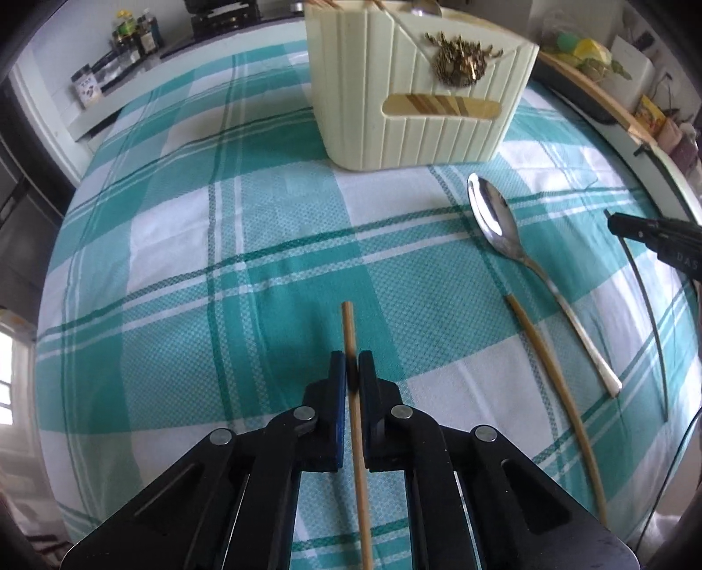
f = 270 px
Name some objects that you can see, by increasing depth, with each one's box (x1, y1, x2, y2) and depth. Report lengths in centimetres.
cream plastic utensil holder: [305, 0, 538, 171], 13.9 cm
silver spoon: [467, 173, 622, 398], 15.9 cm

